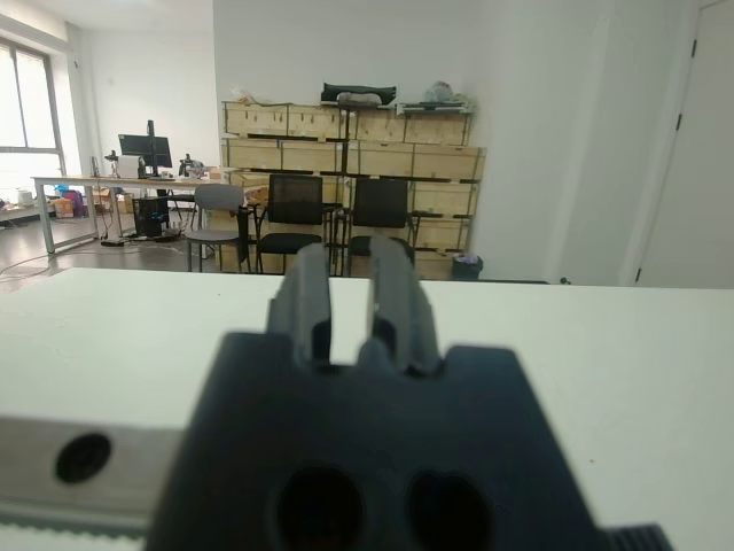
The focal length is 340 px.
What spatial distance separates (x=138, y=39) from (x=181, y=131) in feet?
3.902

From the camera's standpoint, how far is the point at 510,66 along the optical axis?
2297mm

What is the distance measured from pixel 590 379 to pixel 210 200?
2.131m

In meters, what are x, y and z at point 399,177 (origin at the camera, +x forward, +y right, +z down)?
(2.795, 0.437, -0.824)

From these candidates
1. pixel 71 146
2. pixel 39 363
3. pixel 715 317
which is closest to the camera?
pixel 39 363

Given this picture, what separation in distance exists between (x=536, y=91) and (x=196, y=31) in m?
3.914

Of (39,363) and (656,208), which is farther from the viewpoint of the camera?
(656,208)

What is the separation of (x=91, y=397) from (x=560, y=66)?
9.649ft

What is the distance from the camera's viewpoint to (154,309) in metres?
0.476

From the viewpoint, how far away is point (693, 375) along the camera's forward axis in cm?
37.7

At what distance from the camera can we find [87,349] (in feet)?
1.217

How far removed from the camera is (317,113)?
275.3cm

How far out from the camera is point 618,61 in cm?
204.7

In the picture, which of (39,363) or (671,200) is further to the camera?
(671,200)

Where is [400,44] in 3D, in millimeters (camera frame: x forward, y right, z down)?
(2697, 432, -1860)

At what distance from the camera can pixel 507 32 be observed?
228.4cm

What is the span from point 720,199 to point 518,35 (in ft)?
5.052

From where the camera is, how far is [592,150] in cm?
221.3

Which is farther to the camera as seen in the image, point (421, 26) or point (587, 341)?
point (421, 26)

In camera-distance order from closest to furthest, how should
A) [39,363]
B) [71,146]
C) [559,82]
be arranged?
1. [39,363]
2. [559,82]
3. [71,146]

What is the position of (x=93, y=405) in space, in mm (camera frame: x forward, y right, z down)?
(287, -216, 110)

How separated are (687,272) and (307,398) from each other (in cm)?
266.0

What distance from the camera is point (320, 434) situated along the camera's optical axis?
49mm
